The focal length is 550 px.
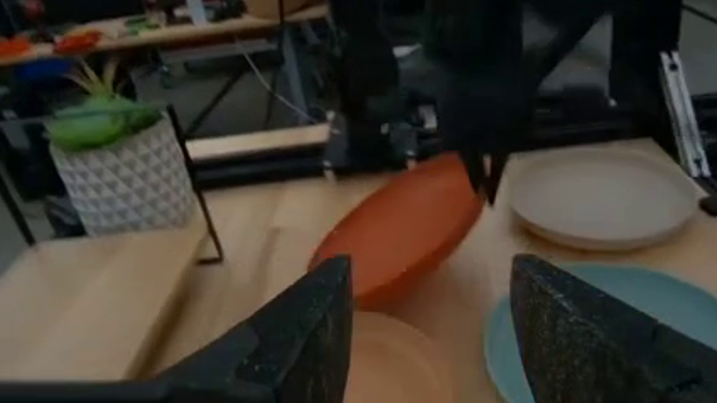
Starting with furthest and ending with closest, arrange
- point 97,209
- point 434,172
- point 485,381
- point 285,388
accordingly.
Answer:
point 97,209
point 434,172
point 485,381
point 285,388

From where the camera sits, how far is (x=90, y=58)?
3016mm

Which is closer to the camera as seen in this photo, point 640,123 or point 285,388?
point 285,388

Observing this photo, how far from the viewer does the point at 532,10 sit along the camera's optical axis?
0.329 meters

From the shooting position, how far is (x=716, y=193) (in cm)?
56.7

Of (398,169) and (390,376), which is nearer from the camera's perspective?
(390,376)

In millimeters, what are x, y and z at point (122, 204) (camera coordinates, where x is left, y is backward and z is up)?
(268, -638, -4)

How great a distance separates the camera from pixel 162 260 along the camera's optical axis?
1.785ft

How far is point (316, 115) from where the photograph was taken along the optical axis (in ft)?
11.198

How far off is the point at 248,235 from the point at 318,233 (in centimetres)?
8.5

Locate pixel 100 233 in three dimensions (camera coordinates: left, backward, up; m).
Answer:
(0.303, -0.662, -0.038)

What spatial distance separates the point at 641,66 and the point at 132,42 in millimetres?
2790

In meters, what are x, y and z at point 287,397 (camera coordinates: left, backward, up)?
(0.008, -0.063, -0.022)

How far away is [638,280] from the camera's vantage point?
0.448 m

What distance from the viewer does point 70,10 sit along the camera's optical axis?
3.944 m

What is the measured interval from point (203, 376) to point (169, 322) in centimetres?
50.2

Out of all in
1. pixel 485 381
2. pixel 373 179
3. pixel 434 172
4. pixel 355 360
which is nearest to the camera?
pixel 485 381

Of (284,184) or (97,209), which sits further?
(284,184)

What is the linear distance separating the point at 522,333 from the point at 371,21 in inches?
22.40

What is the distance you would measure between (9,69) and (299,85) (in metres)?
1.588

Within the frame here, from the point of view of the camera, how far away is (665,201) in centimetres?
56.4

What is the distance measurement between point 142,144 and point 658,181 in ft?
1.932

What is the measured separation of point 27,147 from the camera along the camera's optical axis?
3.055m
